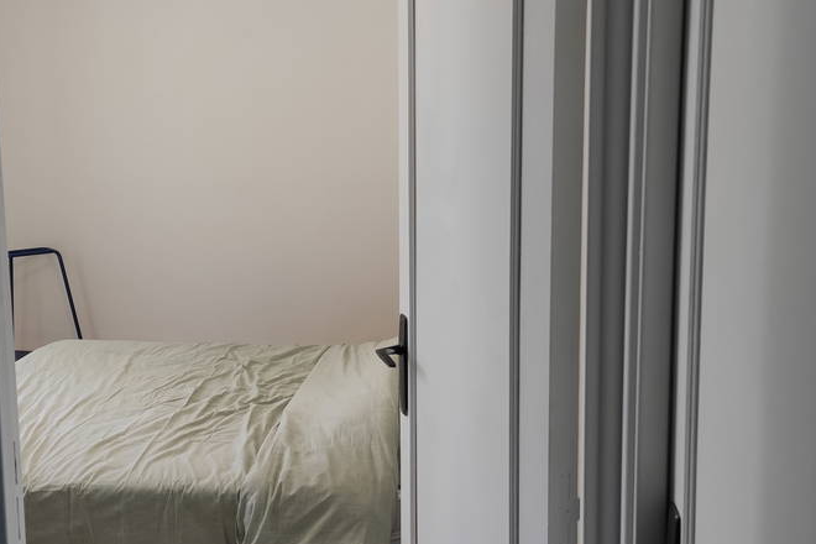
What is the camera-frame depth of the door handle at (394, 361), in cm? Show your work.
Opposite edges: (401, 313), (403, 415)
Real span across the line of sight: about 22.0 cm
Apparent span = sqrt((403 - 401)^2 + (415 - 313)^2) = 102 px
Focal length: about 700 px
Distance from the camera = focal length * real span / apparent span = 700 * 22.0 / 102 = 151.0 cm
